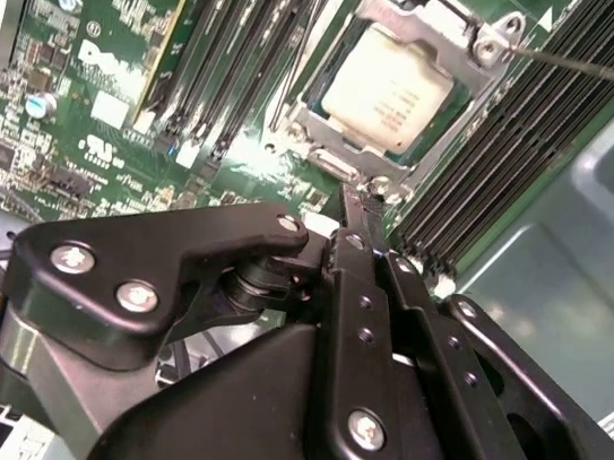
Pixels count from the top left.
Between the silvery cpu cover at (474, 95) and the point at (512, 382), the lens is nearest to the point at (512, 382).
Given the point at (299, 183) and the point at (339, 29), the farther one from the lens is the point at (299, 183).
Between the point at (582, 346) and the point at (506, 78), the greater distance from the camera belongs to the point at (506, 78).
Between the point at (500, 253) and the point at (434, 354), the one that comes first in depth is the point at (434, 354).
